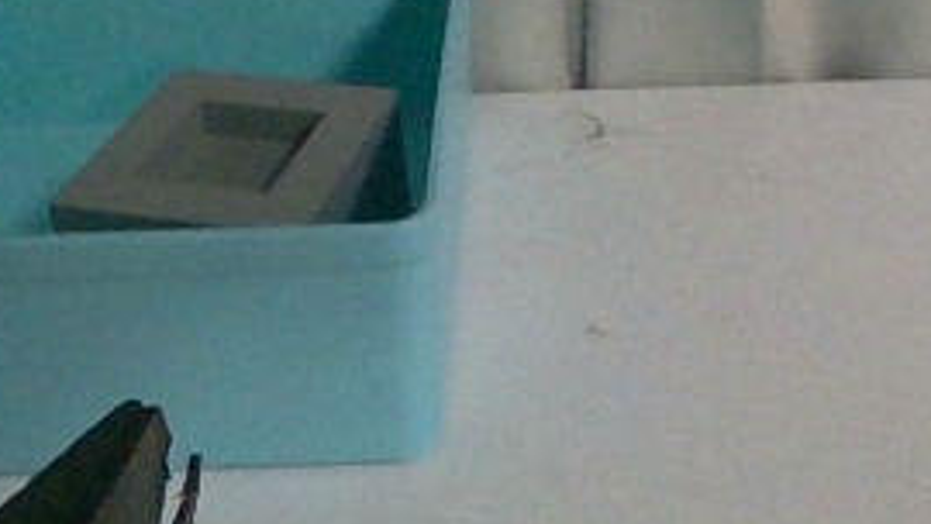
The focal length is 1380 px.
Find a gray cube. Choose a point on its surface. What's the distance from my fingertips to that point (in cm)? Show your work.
Where the fingertips would meet: at (664, 414), depth ≈ 10.0 cm
Gray cube: at (222, 149), depth ≈ 48.7 cm
Forward = object depth - fingertip depth = 48.7 - 10.0 = 38.7 cm
Right of the fingertips ≈ -12.6 cm
Down from the fingertips ≈ -0.7 cm
Distance = √(forward² + right² + down²) = √(38.7² + (-12.6)² + (-0.7)²) = 40.7 cm
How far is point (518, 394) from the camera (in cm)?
48.3
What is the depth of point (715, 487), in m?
0.443
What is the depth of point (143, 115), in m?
0.486
